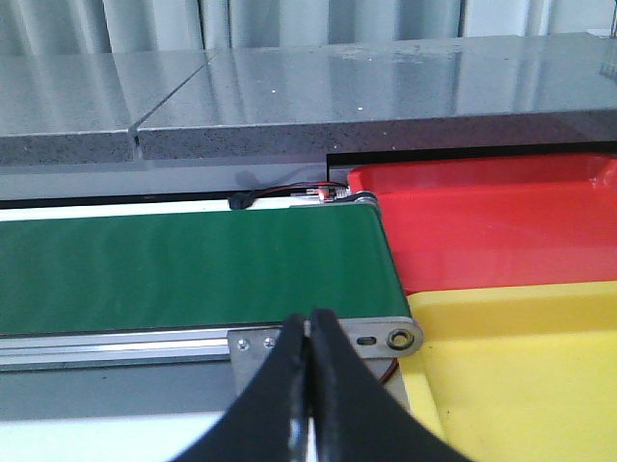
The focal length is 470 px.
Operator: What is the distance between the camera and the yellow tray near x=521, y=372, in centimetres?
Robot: 32.6
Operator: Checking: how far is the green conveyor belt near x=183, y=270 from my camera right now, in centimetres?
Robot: 33.5
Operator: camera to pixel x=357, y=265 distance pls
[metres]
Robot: 0.330
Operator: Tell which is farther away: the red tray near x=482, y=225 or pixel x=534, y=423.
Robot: red tray near x=482, y=225
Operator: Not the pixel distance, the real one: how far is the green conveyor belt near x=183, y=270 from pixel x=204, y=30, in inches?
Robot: 36.2
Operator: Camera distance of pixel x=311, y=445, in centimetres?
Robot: 11.0
